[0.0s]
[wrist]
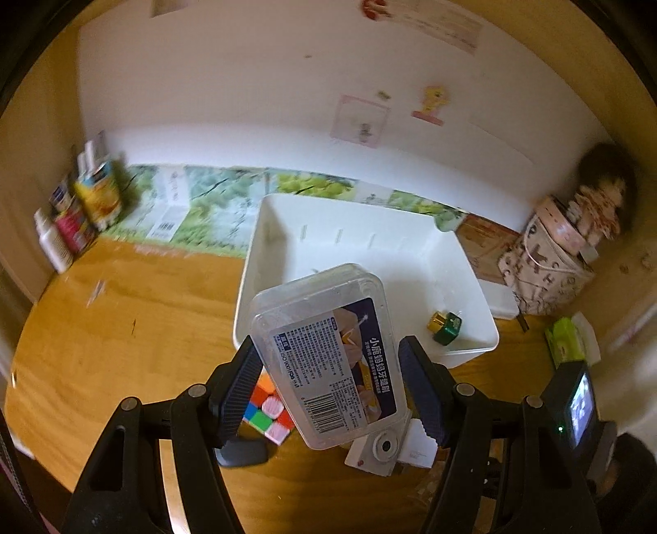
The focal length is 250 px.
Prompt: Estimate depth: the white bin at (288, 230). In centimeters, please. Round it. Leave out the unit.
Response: 40

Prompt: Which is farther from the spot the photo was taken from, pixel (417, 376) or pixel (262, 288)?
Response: pixel (262, 288)

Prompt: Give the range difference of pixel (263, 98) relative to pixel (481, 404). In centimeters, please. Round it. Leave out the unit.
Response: 22

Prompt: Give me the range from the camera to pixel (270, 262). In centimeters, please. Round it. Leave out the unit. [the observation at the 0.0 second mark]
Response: 38

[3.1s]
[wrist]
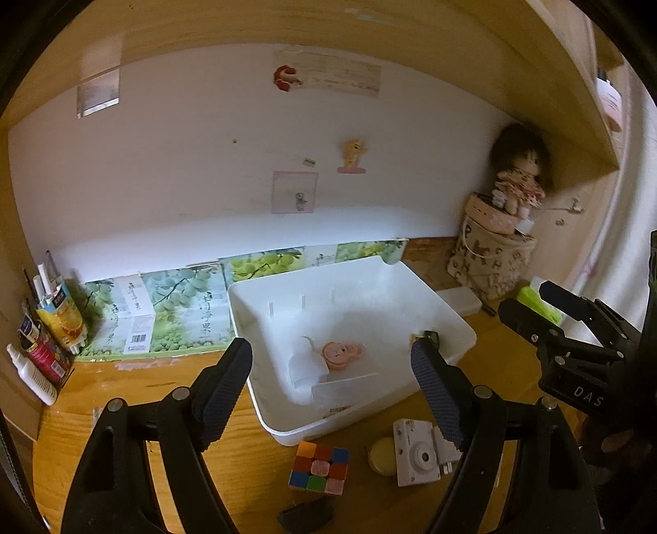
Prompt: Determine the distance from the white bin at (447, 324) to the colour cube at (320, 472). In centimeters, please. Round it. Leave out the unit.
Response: 29

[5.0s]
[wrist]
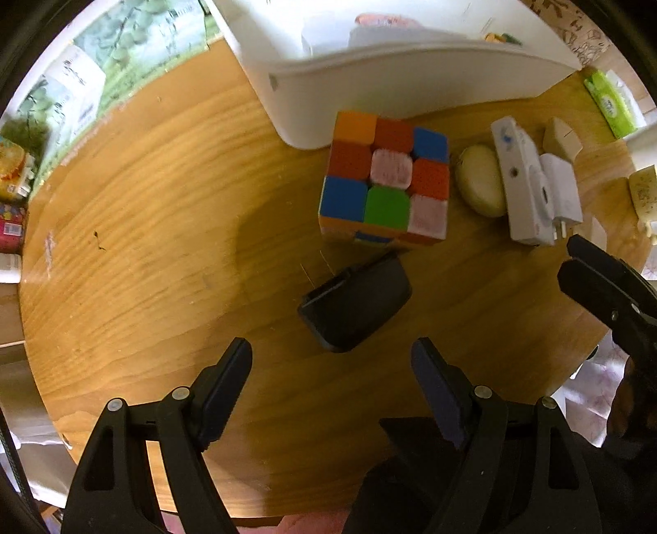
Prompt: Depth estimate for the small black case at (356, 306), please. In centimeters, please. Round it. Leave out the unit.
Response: 14

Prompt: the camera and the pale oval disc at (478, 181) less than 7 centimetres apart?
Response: Nope

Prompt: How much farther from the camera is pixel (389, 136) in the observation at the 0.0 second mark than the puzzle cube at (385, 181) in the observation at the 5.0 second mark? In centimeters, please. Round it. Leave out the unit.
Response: 22

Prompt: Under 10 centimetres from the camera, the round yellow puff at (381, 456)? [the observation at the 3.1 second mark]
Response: Nope

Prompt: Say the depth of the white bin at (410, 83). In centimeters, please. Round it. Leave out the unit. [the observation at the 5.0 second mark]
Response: 11

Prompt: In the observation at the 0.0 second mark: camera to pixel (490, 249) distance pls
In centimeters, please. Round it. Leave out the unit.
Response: 48

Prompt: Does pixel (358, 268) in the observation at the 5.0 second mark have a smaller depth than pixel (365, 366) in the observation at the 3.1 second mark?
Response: Yep

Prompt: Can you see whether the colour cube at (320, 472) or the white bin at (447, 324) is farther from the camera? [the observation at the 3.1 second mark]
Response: white bin

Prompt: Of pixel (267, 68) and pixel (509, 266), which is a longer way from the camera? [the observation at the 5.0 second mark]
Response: pixel (509, 266)

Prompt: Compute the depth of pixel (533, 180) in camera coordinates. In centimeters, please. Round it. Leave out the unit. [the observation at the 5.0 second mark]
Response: 12

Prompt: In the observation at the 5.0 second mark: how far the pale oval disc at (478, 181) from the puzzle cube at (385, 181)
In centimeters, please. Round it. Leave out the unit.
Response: 10

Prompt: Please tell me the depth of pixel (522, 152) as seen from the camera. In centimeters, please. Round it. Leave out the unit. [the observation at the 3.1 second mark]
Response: 39

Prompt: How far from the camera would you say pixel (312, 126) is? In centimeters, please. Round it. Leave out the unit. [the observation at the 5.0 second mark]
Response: 12

